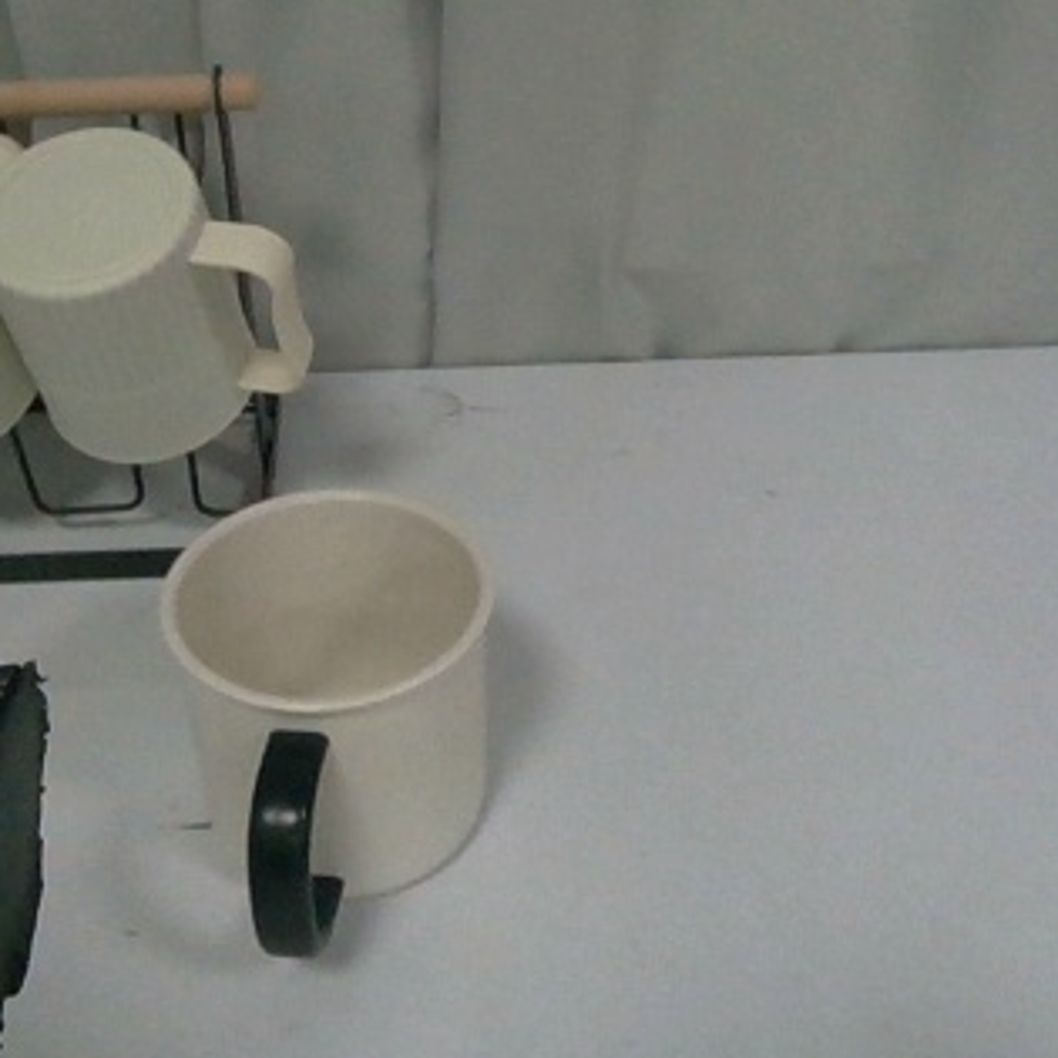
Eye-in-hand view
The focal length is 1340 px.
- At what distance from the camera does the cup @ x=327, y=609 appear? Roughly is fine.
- The depth is 44cm.
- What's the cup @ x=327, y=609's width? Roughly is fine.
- It measures about 8cm.
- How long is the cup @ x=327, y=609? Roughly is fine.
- close to 12cm
